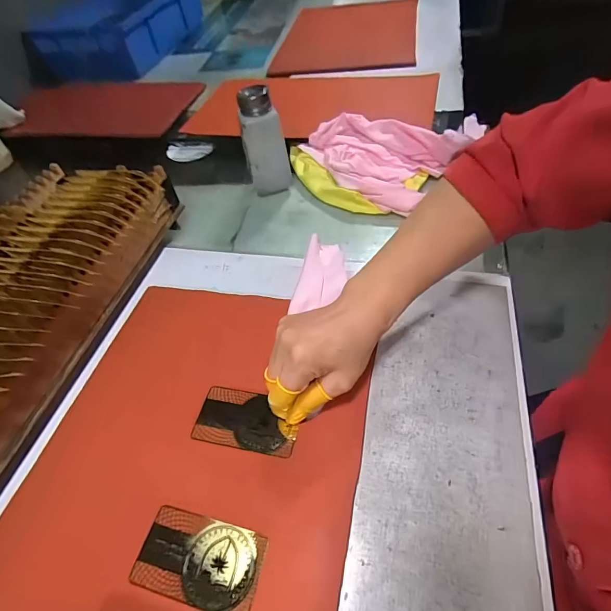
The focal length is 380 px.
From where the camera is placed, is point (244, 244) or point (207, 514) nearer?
point (207, 514)

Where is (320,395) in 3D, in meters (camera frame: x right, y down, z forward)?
(0.012, 0.070, 0.300)

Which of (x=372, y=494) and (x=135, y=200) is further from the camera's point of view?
(x=135, y=200)

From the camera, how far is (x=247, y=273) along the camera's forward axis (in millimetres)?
446

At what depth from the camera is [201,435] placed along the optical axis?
1.034 feet

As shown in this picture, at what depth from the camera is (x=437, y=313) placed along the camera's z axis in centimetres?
37.5

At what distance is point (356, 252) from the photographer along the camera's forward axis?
17.58 inches

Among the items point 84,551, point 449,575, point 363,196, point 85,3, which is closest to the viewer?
point 449,575

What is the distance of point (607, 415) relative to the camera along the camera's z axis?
199 mm

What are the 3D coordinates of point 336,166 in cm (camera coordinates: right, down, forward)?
(4.2, -18.6, 51.5)

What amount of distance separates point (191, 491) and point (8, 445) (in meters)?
0.16

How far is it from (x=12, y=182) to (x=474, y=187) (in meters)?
0.84

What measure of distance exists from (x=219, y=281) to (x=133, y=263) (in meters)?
0.10

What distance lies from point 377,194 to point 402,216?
0.133 feet

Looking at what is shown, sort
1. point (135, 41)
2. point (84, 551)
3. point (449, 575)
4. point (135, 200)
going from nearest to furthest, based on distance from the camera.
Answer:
1. point (449, 575)
2. point (84, 551)
3. point (135, 200)
4. point (135, 41)

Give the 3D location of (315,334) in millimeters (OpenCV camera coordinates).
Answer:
(7, 21, 283)

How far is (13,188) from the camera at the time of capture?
2.450 ft

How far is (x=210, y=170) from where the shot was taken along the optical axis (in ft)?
2.08

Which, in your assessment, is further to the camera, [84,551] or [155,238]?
[155,238]

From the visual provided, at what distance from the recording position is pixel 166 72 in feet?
2.79

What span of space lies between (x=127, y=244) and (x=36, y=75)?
2.659ft

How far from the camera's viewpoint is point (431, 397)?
0.32m

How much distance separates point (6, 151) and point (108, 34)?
33.7 centimetres
